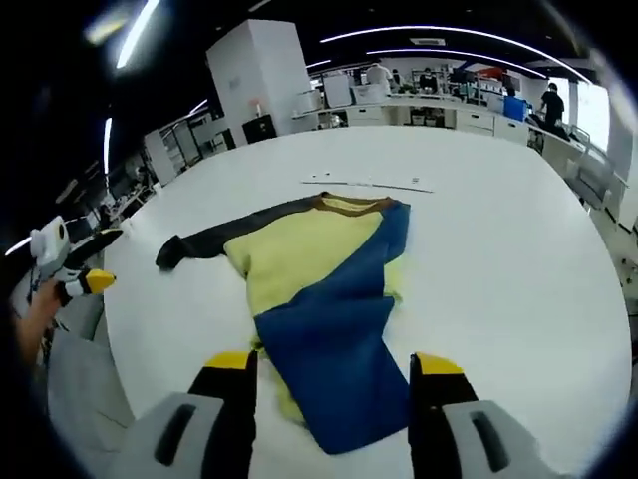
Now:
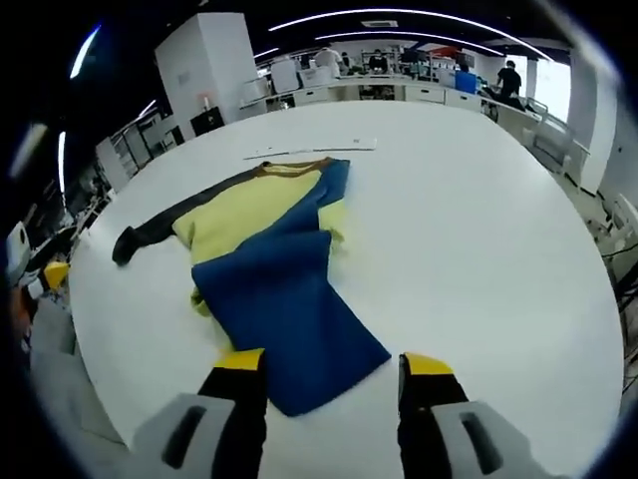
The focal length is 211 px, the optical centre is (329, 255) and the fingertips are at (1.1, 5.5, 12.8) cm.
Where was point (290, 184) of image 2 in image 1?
[350, 224]
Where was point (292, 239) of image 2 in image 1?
[358, 304]
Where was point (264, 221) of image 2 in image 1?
[325, 266]
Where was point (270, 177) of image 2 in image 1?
[329, 212]
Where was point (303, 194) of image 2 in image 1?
[364, 238]
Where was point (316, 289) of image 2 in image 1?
[373, 350]
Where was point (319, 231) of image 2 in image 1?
[383, 295]
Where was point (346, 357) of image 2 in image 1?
[388, 412]
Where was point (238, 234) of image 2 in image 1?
[298, 277]
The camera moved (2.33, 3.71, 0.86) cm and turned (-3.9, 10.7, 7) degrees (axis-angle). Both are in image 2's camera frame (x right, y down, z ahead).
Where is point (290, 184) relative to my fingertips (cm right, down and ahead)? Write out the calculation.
In image 1: (350, 224)
Lens distortion: too large to triangulate
Depth by eye ~ 27.8 cm
Right of the camera ~ -5.4 cm
Down from the camera ~ -10.0 cm
From the fingertips = (right, down, depth) - fingertips = (-5.4, -10.0, 27.8) - (1.1, 5.5, 12.8) = (-6.5, -15.5, 15.0) cm
Is that point where the fingertips would close? no
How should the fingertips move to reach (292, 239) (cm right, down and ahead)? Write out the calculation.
In image 1: (358, 304)
Lens distortion: small
Corrected for the turn = (358, 304) rotated by (3.9, -10.7, -7) degrees = (323, 287)
Parallax in y = 287 - 239 = 48 px
Pixels from centre = 287 - 255 = 32 px
Depth = (focal length * move down - pixels from centre * move ahead) / parallax = (211 * 3.71 - 32 * 0.86) / 48 = (782.81 - 27.52) / 48 = 755.29 / 48 = 15.7 cm
Right of the camera = (x - centre x) * depth / focal length = (292 - 329) * 15.7 / 211 = -2.8 cm
Down from the camera = (y - centre y) * depth / focal length = (239 - 255) * 15.7 / 211 = -1.2 cm
From the fingertips = (right, down, depth) - fingertips = (-2.8, -1.2, 15.7) - (1.1, 5.5, 12.8) = (-3.9, -6.7, 2.9) cm
Is that point where the fingertips would close? no
